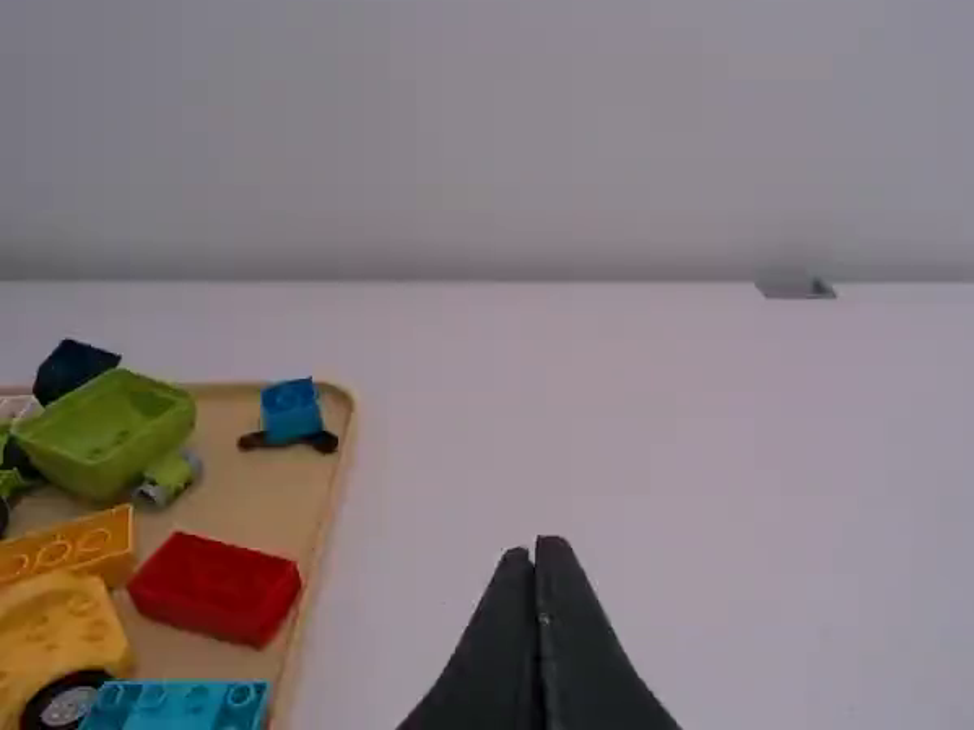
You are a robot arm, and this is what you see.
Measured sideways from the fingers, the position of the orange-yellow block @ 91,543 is 209 millimeters to the left.
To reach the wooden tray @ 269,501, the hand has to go left.
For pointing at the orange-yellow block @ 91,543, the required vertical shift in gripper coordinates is down.
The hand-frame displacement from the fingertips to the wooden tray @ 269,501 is 144 millimeters to the left, 154 millimeters down and 201 millimeters forward.
